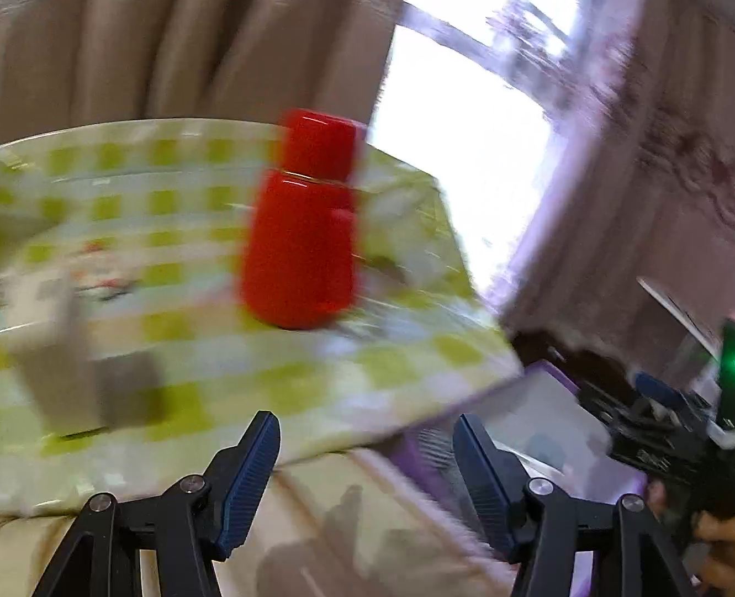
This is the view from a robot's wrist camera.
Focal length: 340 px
Now determine: the point at (205, 468) or the point at (175, 294), which is farther from the camera?
Answer: point at (175, 294)
Tell me how far it is between the point at (343, 62) and the point at (133, 203). Give it in cm. Digits only.
Answer: 49.9
What is the distance between the camera and the point at (343, 62)? Give it in cm. Digits only.
Answer: 59.7
How far away from the viewer does the point at (632, 287) sit? Give it in cm. Digits only.
Answer: 132.8
Where along the depth axis is the point at (241, 216), counting from the camera? Give it in cm. Digits only.
Answer: 57.5
